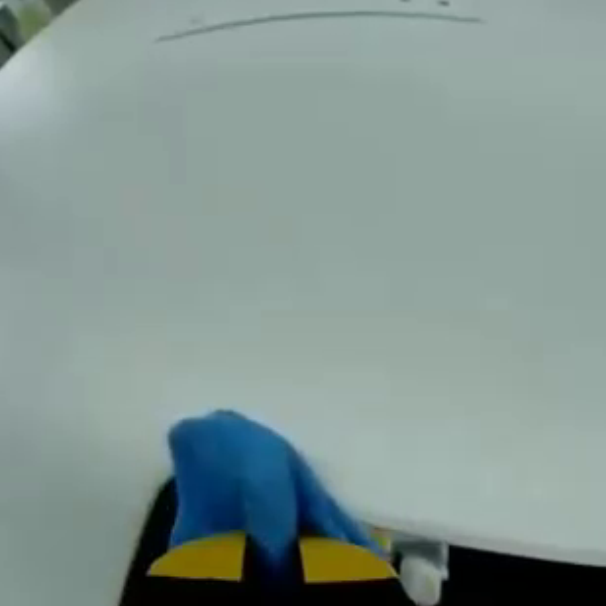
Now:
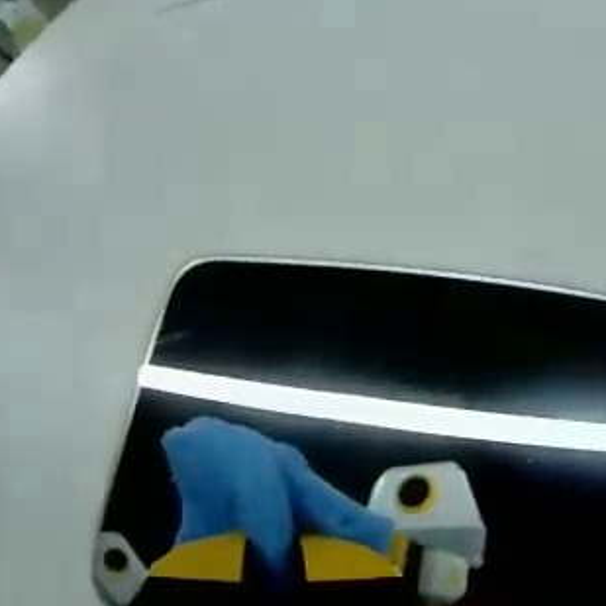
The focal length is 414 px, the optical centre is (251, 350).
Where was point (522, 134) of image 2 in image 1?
[594, 333]
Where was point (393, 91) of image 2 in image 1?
[447, 238]
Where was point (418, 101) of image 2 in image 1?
[479, 261]
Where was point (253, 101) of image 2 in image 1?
[263, 215]
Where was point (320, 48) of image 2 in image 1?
[355, 139]
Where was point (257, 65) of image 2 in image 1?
[272, 153]
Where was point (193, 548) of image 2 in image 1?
on the gripper
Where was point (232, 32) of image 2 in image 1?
[242, 88]
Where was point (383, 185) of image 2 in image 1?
[421, 404]
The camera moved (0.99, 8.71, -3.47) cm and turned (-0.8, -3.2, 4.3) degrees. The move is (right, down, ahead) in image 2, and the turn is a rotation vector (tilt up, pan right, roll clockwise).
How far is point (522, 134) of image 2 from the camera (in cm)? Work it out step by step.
In image 1: (594, 333)
Lens distortion: too large to triangulate
Estimated depth ≈ 15.0 cm
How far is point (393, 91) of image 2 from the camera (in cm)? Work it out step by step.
In image 1: (447, 238)
Lens distortion: too large to triangulate
Estimated depth ≈ 18.6 cm
